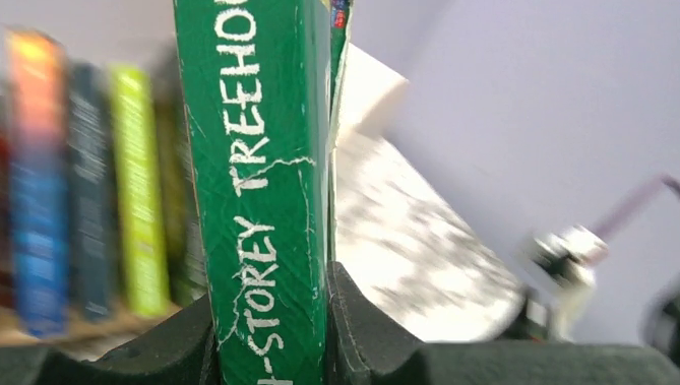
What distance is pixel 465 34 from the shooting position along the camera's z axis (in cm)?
86.5

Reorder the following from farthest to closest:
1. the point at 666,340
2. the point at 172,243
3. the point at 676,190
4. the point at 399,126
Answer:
the point at 399,126 > the point at 676,190 > the point at 172,243 > the point at 666,340

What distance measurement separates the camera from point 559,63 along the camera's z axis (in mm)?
737

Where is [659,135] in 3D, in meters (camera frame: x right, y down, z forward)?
(0.442, -0.078, 0.644)

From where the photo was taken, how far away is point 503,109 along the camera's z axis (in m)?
0.818

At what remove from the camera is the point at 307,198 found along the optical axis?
7.9 centimetres

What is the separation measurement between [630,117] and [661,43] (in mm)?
101

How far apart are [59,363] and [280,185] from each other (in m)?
0.049

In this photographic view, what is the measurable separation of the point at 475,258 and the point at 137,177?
1.951ft

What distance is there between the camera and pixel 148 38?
0.592 m

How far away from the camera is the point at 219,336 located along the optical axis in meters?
0.082

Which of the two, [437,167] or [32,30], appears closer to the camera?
[32,30]

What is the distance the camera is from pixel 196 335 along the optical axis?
8.0cm

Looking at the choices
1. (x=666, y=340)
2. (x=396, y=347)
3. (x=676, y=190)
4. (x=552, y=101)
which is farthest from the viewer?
(x=552, y=101)

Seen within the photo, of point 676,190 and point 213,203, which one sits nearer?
point 213,203

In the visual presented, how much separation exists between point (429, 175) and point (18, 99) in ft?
2.568

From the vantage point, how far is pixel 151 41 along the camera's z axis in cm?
59.7

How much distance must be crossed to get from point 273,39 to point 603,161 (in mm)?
750

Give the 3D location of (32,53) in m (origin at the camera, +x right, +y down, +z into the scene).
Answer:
(-0.207, -0.094, 0.284)

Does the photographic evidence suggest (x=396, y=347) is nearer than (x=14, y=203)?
Yes

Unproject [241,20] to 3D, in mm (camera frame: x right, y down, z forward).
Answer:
(-16, -27, 71)

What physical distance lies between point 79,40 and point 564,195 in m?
0.754

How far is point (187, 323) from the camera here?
8.6 cm
